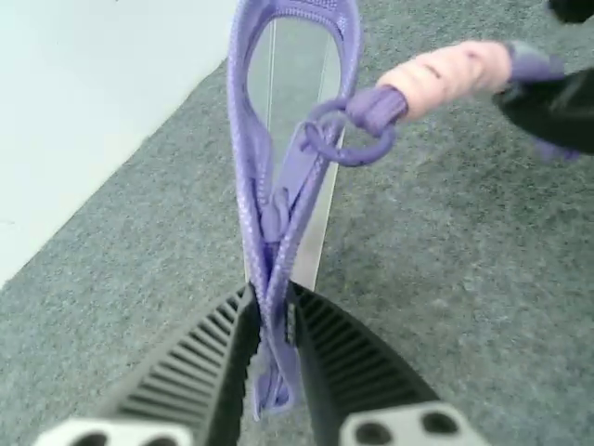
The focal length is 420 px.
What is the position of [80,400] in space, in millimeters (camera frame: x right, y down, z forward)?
(-163, 134, 319)

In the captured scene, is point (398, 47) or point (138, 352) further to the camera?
point (398, 47)

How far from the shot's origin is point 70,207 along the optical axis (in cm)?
46.2

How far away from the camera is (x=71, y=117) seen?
0.433m

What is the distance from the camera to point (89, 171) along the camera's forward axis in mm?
465

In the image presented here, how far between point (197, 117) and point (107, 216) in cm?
15.0

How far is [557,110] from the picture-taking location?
0.126 m

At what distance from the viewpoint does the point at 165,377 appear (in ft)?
0.286

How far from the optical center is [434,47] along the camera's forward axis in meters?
0.416

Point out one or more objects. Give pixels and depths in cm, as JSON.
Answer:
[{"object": "pink braided strap", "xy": [445, 73], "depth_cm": 11.4}]

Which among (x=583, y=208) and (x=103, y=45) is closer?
(x=583, y=208)

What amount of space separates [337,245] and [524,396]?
0.150m

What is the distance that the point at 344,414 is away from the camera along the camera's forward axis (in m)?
0.076

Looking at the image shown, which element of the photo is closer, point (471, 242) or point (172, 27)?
point (471, 242)

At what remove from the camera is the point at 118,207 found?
44.1 centimetres

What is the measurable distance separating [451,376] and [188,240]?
24.2 centimetres

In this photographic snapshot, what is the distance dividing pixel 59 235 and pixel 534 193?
0.446m

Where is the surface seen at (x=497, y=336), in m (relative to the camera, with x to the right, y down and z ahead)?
(0.118, 0.066, 0.244)
